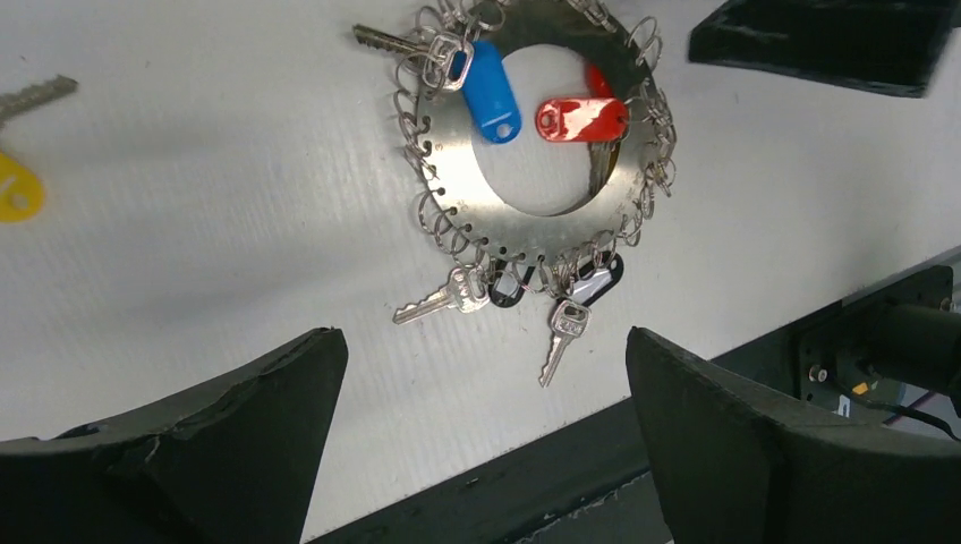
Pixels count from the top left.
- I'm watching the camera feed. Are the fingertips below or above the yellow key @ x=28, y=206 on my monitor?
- The fingertips appear below the yellow key @ x=28, y=206 in the image.
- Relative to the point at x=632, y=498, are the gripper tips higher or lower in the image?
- The gripper tips are higher in the image.
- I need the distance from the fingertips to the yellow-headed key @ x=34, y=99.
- The separation between the fingertips and the yellow-headed key @ x=34, y=99 measures 19.1 cm.
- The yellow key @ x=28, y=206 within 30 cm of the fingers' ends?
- Yes
